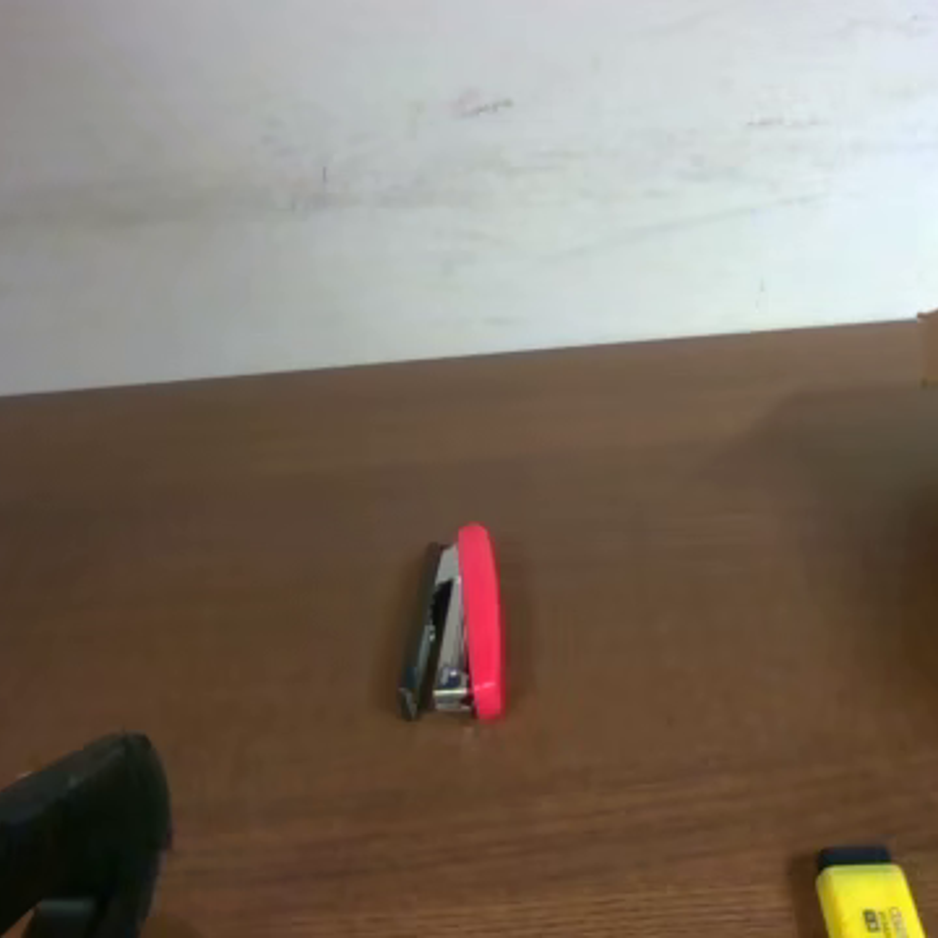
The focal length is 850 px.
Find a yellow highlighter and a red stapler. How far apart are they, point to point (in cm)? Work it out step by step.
Yellow highlighter: pixel (871, 895), depth ≈ 24.1 cm
Red stapler: pixel (457, 626), depth ≈ 34.6 cm
Gap across the image ≈ 14.7 cm
Depth gap = 34.6 - 24.1 = 10.5 cm
Straight-line distance = √(gap across the image² + depth gap²) = √(14.7² + 10.5²) = 18.1 cm
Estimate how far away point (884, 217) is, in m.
0.590
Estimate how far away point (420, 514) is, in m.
0.450
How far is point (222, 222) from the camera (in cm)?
57.3
